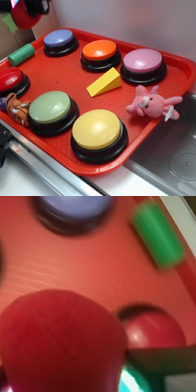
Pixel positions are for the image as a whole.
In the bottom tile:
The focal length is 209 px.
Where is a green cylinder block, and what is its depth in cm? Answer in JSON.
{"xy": [158, 234], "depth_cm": 20.6}
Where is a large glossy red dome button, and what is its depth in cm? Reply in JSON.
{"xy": [153, 329], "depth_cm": 19.2}
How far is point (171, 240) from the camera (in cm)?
20.7
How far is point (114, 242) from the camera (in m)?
0.225
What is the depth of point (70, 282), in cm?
21.7
